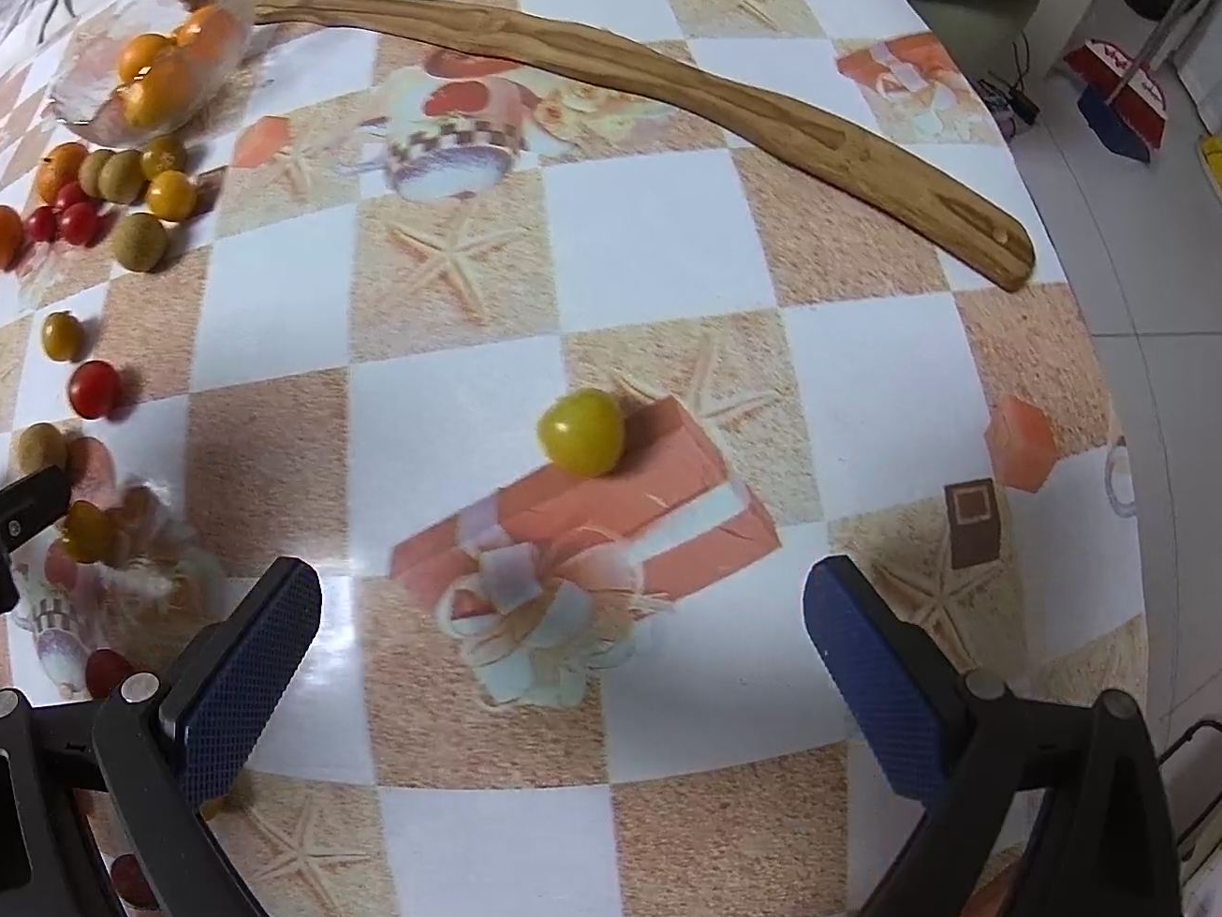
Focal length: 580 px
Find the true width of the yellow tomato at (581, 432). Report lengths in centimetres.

2.3 cm

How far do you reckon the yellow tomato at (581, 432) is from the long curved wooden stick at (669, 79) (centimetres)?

13.5 cm

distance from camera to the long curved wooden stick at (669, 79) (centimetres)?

18.3 cm

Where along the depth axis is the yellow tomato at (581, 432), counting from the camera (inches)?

5.6 in

